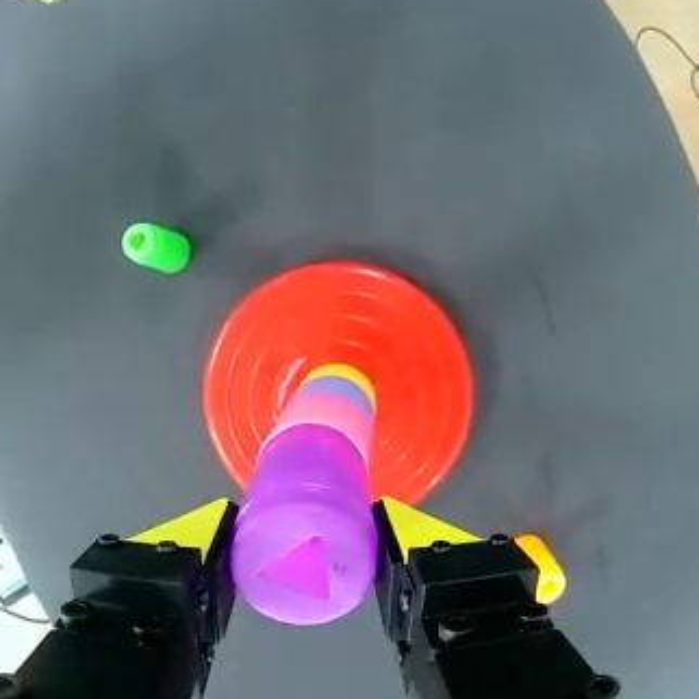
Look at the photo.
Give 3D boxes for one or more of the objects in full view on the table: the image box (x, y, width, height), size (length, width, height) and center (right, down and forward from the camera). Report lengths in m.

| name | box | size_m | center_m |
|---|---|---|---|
| green plastic cylinder | [122, 221, 69, 53] | [0.028, 0.025, 0.051] | [-0.119, -0.062, 0.268] |

